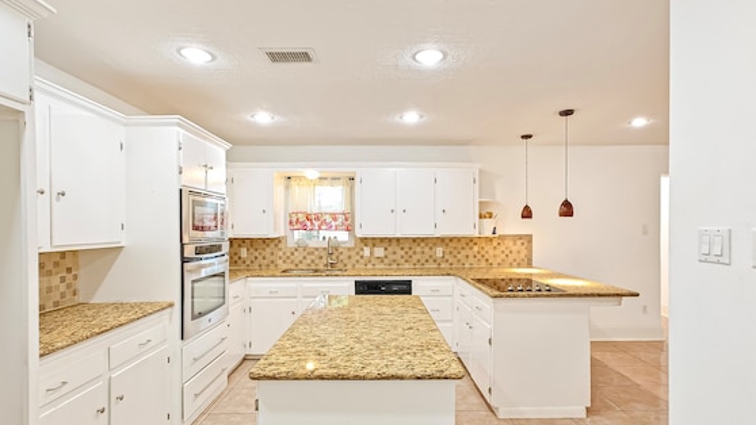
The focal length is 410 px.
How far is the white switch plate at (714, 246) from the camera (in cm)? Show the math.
Edges: (714, 227), (714, 264)
Actual size: about 12.0 cm
Size in the image = 264 - 227 = 37 px
Distance from the camera = focal length * actual size / size in the image = 410 * 12.0 / 37 = 133.0 cm
